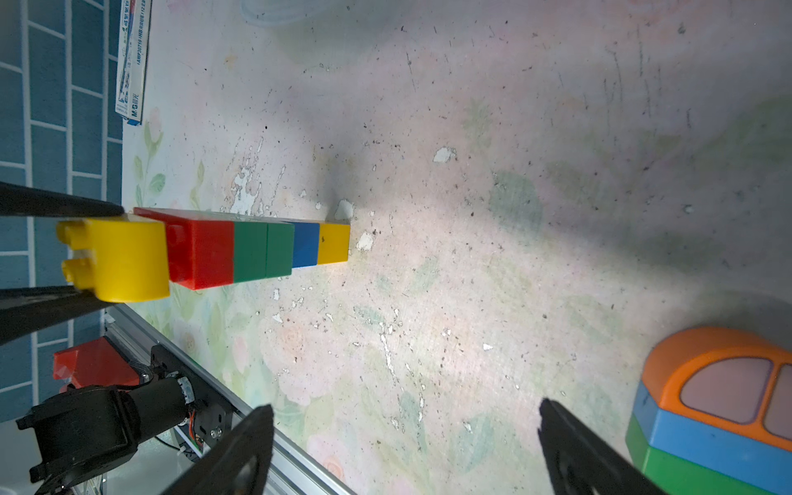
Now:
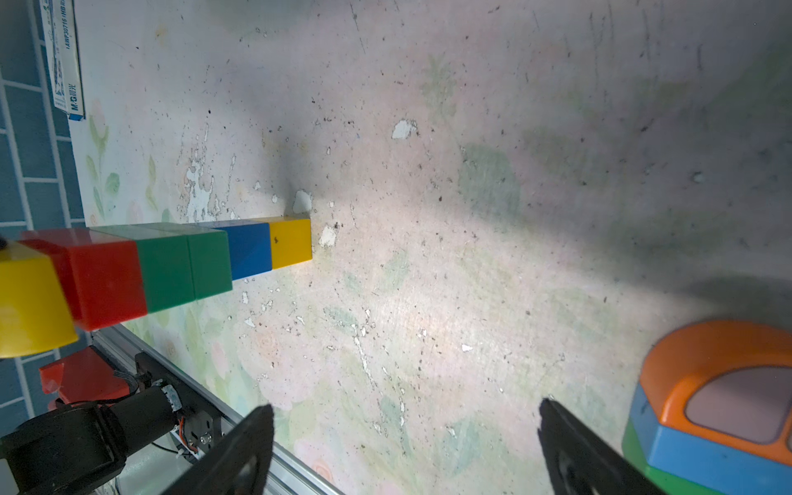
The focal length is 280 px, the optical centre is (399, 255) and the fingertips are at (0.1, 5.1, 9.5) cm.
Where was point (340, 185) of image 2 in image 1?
[382, 197]
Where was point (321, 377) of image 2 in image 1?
[343, 372]
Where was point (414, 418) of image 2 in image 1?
[432, 413]
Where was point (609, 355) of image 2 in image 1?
[615, 356]
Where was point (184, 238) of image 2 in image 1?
[266, 225]
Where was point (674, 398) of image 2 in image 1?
[671, 384]
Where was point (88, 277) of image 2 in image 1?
[200, 244]
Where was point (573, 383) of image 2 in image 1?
[582, 381]
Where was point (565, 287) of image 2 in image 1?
[578, 294]
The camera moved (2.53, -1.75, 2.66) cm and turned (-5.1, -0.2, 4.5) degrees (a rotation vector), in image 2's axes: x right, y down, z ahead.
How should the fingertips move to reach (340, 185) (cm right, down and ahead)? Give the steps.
Same point in image 1: (382, 197)
Lens distortion: small
With the camera's turn undone = (382, 197) rotated by (5.1, 0.2, -4.5) degrees = (377, 172)
Disparity in x = 377 - 340 = 37 px
Pixels from centre = 377 - 399 = -22 px
Depth = (focal length × move right - pixels from centre × move ahead) / disparity = (280 × 2.53 - (-22) × 2.66) / 37 = (708.4 - (-58.52)) / 37 = 766.92 / 37 = 20.7 cm
Right of the camera ≈ -4.3 cm
Down from the camera ≈ -4.9 cm
From the fingertips = (right, down, depth) - fingertips = (-4.3, -4.9, 20.7) - (0.1, 5.1, 9.5) = (-4.4, -10.0, 11.2) cm
Between the fingers? no
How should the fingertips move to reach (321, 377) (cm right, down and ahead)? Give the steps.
Same point in image 1: (343, 372)
Lens distortion: small
With the camera's turn undone = (343, 372) rotated by (5.1, 0.2, -4.5) degrees = (354, 347)
Disparity in x = 354 - 321 = 33 px
Pixels from centre = 354 - 399 = -45 px
Depth = (focal length × move right - pixels from centre × move ahead) / disparity = (280 × 2.53 - (-45) × 2.66) / 33 = (708.4 - (-119.7)) / 33 = 828.1 / 33 = 25.1 cm
Right of the camera ≈ -7.0 cm
Down from the camera ≈ 10.2 cm
From the fingertips = (right, down, depth) - fingertips = (-7.0, 10.2, 25.1) - (0.1, 5.1, 9.5) = (-7.1, 5.1, 15.6) cm
Between the fingers? no
